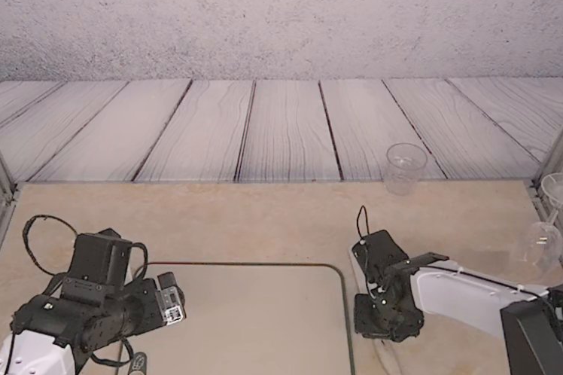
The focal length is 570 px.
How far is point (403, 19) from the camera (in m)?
0.99
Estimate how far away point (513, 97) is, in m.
1.11
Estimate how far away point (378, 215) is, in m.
1.19
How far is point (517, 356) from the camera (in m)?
0.55
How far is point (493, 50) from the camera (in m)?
1.04
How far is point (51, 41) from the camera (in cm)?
102.5
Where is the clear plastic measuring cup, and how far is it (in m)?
(406, 160), 1.221 m
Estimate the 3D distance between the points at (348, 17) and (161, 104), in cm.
38.9
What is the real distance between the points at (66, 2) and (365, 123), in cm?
60.4
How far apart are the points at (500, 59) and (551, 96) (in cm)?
14.7
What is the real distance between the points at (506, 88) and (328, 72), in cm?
35.2
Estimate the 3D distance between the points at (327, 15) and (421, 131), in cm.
33.6
